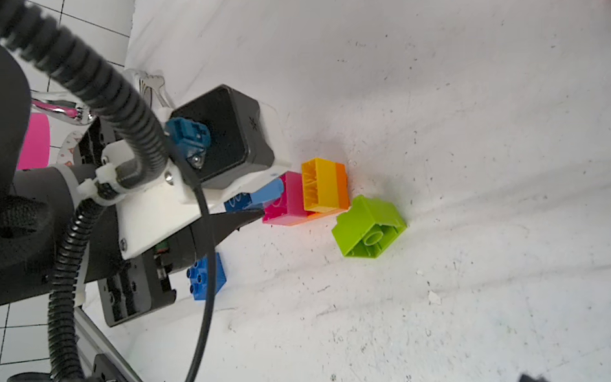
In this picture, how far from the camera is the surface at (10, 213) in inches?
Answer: 6.2 inches.
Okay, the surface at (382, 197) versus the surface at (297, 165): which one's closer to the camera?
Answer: The surface at (382, 197).
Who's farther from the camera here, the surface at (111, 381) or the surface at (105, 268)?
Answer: The surface at (111, 381).
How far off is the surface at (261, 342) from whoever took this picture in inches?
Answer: 14.5 inches.
